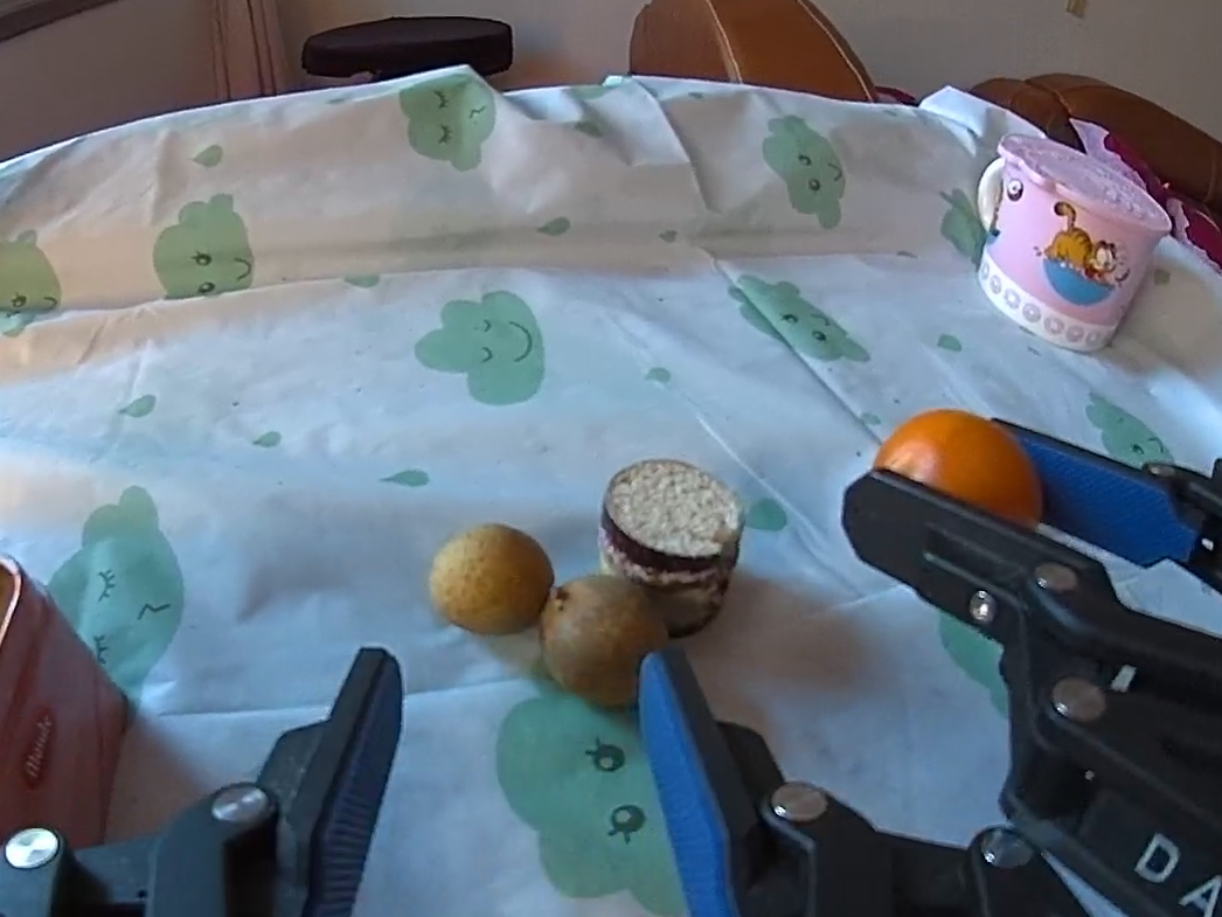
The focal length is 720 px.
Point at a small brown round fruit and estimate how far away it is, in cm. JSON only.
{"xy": [599, 624], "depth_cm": 14.1}
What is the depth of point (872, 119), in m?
0.328
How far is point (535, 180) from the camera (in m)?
0.286
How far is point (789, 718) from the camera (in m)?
0.146
